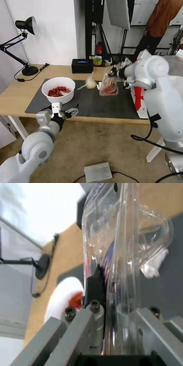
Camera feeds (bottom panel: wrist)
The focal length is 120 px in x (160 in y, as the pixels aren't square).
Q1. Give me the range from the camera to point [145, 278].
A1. 15.1 inches

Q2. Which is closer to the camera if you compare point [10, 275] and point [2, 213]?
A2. point [2, 213]

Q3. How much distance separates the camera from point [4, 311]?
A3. 39.7 inches

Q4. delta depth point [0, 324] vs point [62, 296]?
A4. 17.0 inches

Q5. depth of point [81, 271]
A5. 22.9 inches

